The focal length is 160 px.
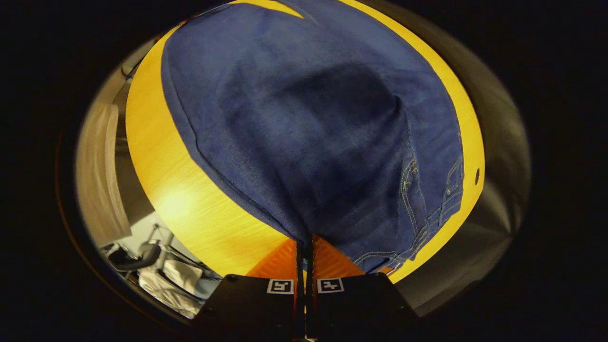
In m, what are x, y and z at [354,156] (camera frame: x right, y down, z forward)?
(0.038, -0.016, 0.114)

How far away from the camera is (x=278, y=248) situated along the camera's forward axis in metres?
0.110

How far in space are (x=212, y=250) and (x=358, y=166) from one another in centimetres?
16.9

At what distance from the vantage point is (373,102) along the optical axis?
10.6cm

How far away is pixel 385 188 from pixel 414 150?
5.6 centimetres

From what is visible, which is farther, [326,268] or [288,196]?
[288,196]

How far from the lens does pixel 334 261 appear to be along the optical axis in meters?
0.085

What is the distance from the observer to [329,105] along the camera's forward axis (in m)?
0.102

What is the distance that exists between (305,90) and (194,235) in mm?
180

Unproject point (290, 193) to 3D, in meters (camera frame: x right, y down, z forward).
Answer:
(-0.011, 0.016, 0.111)

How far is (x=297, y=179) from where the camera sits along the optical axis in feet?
0.362

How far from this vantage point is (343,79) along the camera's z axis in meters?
0.098

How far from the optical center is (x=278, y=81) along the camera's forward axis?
0.092 metres

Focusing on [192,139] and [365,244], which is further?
[365,244]

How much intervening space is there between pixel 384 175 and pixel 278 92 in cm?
11.7

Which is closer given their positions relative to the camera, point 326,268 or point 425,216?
point 326,268

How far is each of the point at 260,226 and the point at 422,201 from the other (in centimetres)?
17.9

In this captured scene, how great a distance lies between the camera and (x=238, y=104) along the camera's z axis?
0.092 m

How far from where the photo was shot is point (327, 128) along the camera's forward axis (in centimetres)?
10.6

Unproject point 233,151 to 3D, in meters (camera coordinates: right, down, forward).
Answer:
(-0.050, -0.018, 0.097)

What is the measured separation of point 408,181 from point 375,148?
5.7 centimetres
